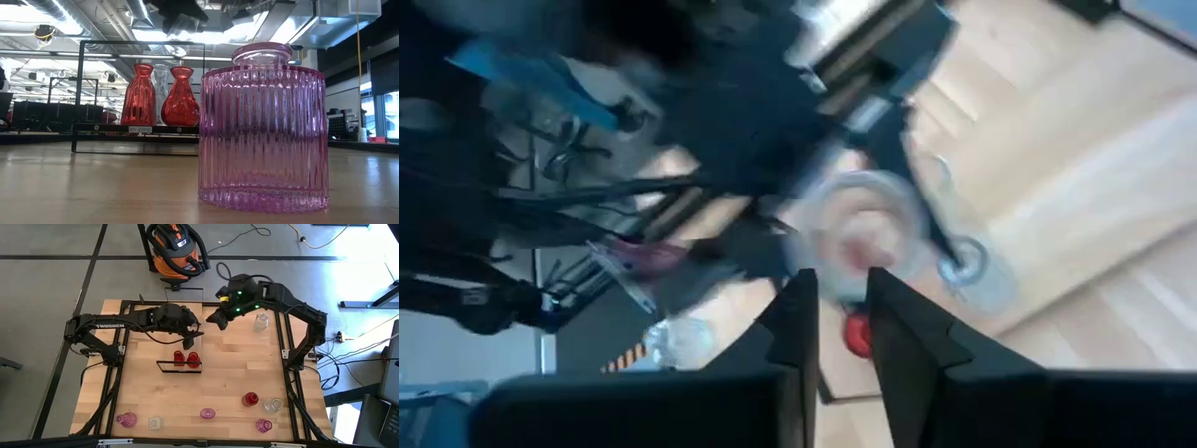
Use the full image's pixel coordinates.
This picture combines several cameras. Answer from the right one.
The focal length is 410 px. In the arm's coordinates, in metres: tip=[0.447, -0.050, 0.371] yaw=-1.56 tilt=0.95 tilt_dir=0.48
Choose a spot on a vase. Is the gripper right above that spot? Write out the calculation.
Vase: pixel (867, 237)
Going straight down, the gripper lands at: (1008, 380)
Offset right in the picture ≈ -0.018 m
Offset up in the picture ≈ 0.045 m
Picture right, in the arm's axes = (cos(yaw), sin(yaw)) = (cos(-1.56), sin(-1.56)) = (0.011, -1.000)
Picture up, in the arm's axes = (-sin(yaw), cos(yaw)) = (1.000, 0.011)
Move = offset right × picture right + offset up × picture up = -0.018 × (0.011, -1.000) + 0.045 × (1.000, 0.011) = (0.045, 0.018) m
New position = tip + move = (0.447, -0.050) + (0.045, 0.018) = (0.492, -0.032) m
Distance to move = √(0.045² + 0.018²) = 0.048 m
Lined up (within 0.02 m)? 0.048 ≥ 0.02, so no
